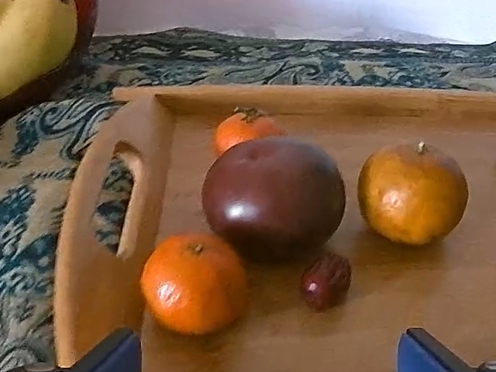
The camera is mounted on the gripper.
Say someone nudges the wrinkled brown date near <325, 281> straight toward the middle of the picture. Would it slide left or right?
left
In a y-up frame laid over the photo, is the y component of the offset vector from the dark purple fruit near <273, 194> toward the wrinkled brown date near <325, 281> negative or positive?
negative
